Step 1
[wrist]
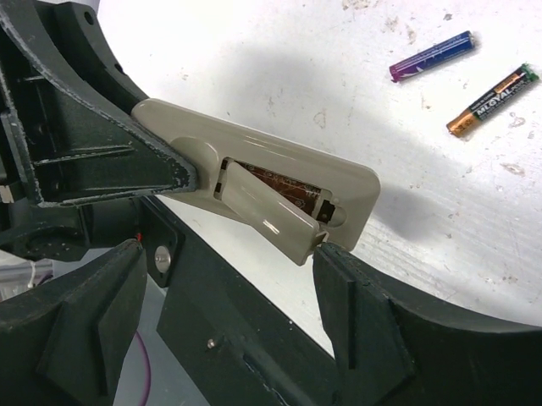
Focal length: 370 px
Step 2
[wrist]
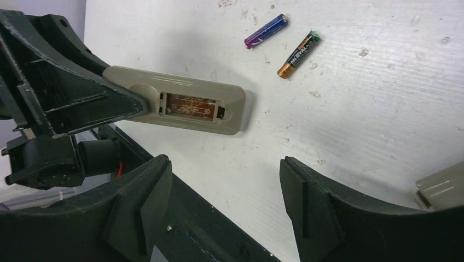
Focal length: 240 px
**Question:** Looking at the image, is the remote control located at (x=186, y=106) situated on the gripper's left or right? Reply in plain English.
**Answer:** The remote control located at (x=186, y=106)? left.

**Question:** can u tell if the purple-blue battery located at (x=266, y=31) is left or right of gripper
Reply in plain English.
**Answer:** Looks like right.

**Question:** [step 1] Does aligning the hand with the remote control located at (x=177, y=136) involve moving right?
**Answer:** nope

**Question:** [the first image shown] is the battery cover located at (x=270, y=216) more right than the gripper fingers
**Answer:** yep

